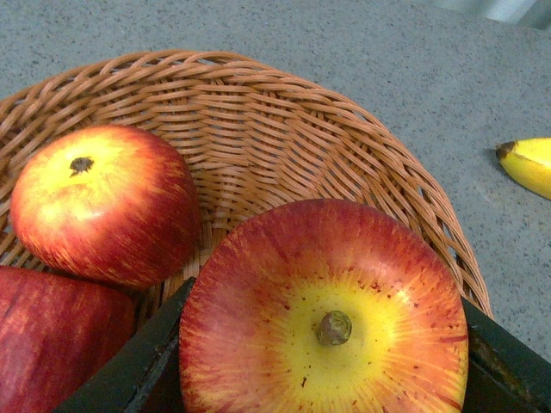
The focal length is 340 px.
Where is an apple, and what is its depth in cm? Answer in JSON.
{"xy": [324, 310], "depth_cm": 7.0}
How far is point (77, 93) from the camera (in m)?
0.155
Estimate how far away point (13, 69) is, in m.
0.237
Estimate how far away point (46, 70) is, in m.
0.240
